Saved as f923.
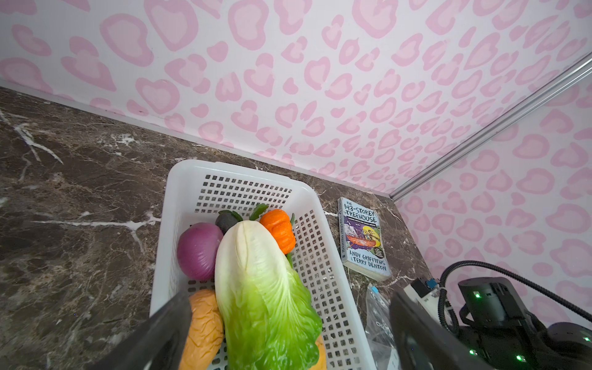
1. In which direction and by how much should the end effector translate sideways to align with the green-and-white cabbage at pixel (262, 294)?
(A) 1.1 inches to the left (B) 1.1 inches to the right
A
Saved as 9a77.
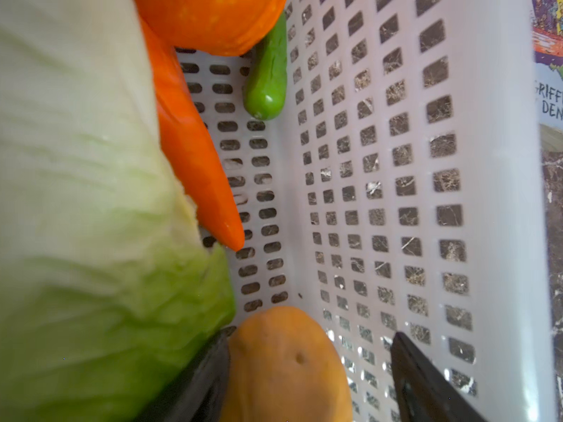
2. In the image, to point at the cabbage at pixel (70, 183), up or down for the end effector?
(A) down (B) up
B
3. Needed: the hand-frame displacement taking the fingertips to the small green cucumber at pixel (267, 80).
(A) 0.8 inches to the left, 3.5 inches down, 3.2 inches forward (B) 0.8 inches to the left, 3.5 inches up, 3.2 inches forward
B
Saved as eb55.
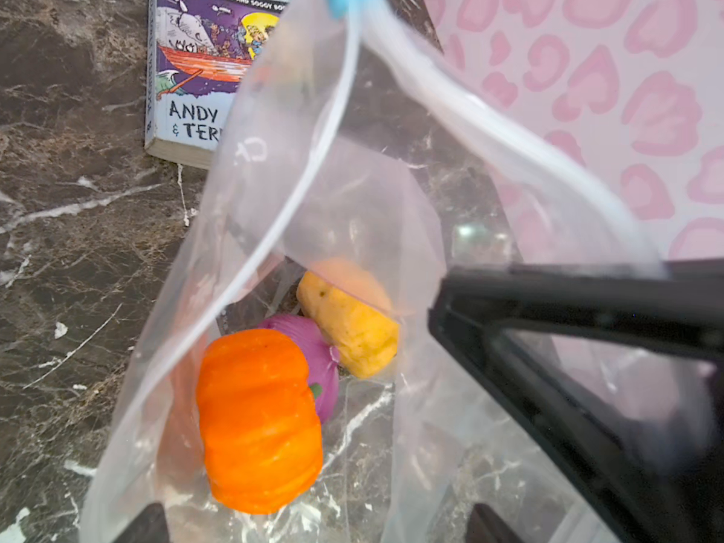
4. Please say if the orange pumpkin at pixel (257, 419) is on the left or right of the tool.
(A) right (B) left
B
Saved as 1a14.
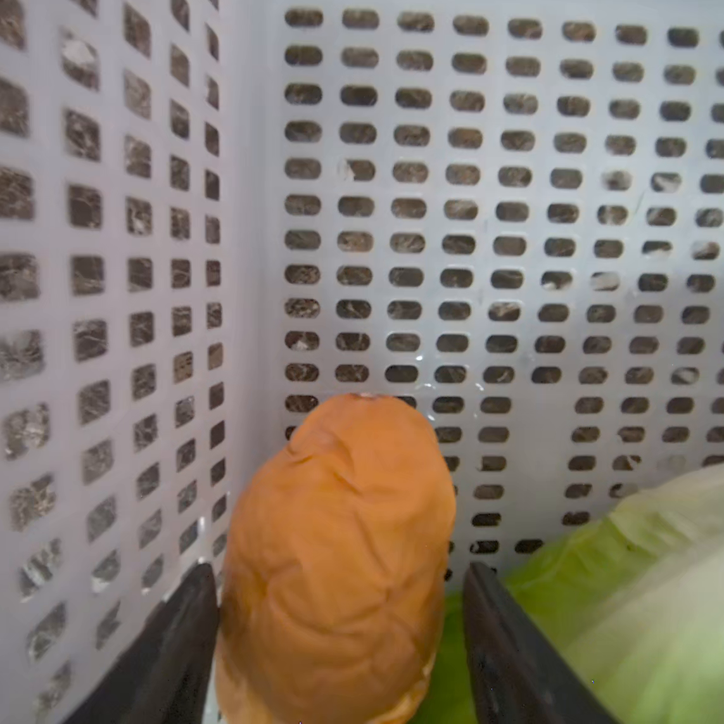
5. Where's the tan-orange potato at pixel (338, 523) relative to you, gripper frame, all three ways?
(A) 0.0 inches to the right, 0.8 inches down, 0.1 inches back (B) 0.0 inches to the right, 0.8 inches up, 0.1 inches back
B
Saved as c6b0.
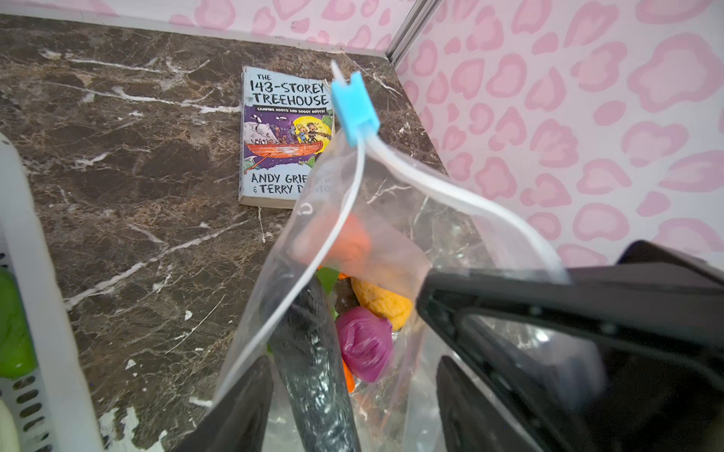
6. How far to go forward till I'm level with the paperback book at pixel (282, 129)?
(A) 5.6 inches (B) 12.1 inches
B
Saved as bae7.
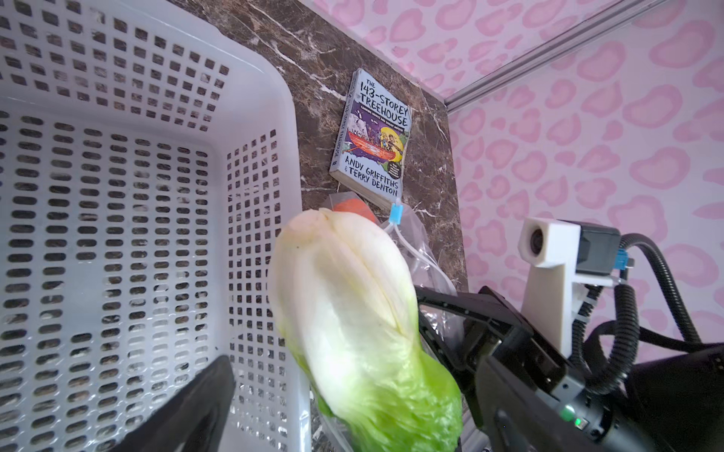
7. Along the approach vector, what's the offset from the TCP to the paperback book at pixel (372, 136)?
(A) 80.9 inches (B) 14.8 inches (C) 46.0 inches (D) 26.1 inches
B
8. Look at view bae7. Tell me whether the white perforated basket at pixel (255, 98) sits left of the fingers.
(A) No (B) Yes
B
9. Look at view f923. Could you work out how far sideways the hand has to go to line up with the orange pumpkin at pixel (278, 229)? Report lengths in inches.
0.5 inches to the left
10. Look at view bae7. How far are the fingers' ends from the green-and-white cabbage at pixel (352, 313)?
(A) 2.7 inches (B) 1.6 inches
B
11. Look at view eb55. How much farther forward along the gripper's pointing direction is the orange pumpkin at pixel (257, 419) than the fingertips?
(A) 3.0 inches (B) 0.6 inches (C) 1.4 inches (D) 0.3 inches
A
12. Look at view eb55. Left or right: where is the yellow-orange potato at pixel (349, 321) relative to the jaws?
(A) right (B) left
A
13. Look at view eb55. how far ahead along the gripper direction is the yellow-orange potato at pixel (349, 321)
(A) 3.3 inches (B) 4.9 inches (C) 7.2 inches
C
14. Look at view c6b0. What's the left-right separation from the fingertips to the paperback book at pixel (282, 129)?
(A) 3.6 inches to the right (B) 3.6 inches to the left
B
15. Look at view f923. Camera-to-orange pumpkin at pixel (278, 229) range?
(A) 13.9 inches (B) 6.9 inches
A
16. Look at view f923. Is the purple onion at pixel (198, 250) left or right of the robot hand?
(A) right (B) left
B
